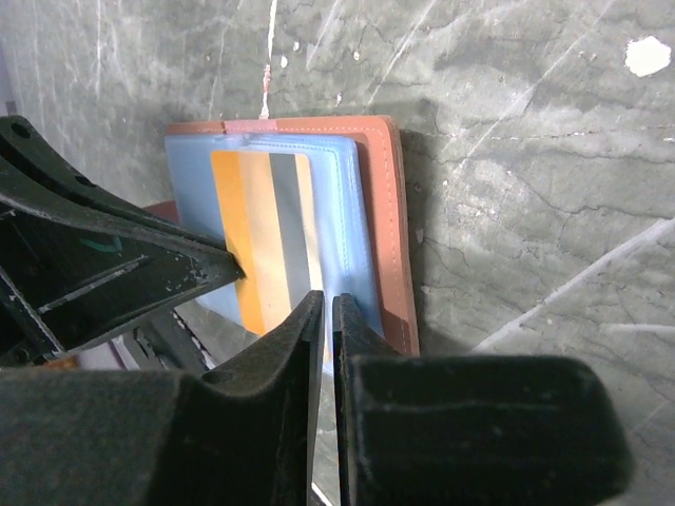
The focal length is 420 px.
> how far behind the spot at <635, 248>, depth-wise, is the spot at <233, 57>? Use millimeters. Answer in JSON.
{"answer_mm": 82}
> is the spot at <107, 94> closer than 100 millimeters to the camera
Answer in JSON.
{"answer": false}
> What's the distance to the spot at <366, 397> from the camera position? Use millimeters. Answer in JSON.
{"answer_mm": 32}
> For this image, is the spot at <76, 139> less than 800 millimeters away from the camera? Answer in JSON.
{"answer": true}
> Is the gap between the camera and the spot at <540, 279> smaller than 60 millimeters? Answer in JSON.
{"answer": false}
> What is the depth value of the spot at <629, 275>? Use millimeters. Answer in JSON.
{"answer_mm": 91}
